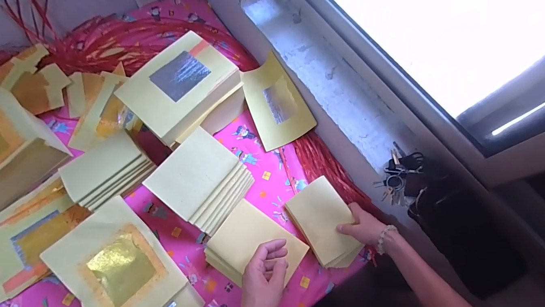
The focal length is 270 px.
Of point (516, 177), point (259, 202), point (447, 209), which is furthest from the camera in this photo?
point (259, 202)

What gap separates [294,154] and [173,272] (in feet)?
1.27

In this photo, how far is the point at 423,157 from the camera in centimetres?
53.0

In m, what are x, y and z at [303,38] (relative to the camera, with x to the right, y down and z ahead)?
(0.076, -0.287, 0.662)

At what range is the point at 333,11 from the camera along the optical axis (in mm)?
577

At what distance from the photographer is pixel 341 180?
0.65 meters

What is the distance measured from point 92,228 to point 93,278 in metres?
0.09

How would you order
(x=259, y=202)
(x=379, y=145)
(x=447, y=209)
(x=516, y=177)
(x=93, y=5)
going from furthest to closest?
(x=93, y=5), (x=259, y=202), (x=379, y=145), (x=447, y=209), (x=516, y=177)

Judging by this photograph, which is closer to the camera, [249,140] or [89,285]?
[89,285]

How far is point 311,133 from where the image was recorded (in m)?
0.68

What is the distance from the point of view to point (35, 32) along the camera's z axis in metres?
0.73

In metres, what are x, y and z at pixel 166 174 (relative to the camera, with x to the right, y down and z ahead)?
(-0.209, 0.041, 0.524)

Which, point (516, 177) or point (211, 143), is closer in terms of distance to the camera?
point (516, 177)

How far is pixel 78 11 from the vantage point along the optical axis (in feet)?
2.54

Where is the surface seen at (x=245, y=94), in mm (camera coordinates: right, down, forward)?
(-72, -158, 711)

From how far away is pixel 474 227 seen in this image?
1.557ft

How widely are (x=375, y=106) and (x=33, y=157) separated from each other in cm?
75.9

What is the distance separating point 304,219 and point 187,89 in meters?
0.38

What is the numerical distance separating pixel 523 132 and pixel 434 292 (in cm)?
27.0

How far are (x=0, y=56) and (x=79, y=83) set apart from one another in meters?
0.25

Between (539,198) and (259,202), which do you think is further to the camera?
(259,202)

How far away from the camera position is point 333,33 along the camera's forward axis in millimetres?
605

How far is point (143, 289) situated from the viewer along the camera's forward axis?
487 millimetres
